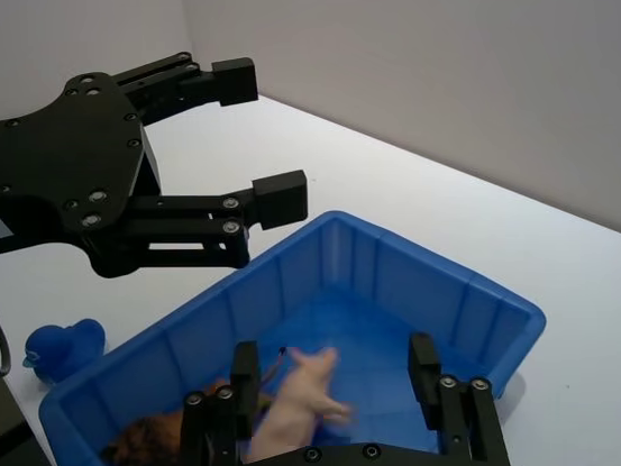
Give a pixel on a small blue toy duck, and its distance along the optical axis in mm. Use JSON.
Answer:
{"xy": [66, 348], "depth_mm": 309}

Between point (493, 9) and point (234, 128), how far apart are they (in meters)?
0.37

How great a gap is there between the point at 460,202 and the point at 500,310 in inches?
9.17

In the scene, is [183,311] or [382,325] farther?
[382,325]

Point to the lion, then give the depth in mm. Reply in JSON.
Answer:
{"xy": [146, 442], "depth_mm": 250}

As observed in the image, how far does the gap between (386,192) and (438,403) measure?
38.7cm

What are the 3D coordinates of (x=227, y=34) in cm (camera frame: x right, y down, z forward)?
(-14.4, -34.4, 77.2)

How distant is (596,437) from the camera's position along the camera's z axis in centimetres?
27.9

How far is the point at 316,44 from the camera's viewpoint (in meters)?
0.64

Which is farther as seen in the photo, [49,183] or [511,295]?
[511,295]

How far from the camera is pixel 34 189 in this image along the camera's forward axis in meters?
0.14

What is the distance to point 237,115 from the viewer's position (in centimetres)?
69.3

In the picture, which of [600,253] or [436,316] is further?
[600,253]

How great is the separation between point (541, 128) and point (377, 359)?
0.32 m

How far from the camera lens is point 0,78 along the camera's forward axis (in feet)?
2.17

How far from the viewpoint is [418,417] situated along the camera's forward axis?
29.3cm

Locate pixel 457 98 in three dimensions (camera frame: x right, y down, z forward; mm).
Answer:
(175, -160, 522)

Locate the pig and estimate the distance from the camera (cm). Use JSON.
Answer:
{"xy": [299, 401], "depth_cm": 26.7}

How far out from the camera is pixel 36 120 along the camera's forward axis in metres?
0.17

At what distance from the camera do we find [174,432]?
254 millimetres
